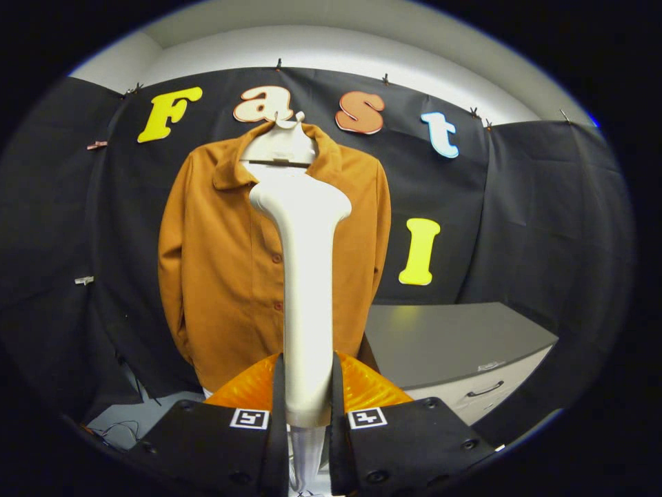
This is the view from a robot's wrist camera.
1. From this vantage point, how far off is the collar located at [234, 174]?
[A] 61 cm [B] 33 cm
B
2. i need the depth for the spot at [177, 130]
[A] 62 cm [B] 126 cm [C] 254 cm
A
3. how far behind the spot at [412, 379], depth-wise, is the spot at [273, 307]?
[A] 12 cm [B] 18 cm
A
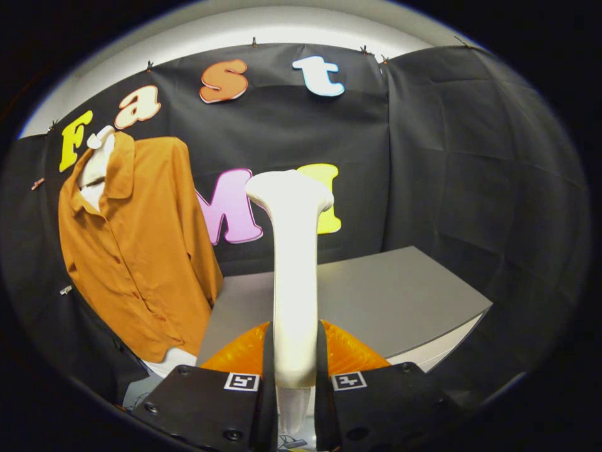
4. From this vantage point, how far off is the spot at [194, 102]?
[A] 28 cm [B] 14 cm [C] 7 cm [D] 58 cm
D
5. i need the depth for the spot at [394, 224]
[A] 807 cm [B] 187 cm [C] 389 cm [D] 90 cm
D
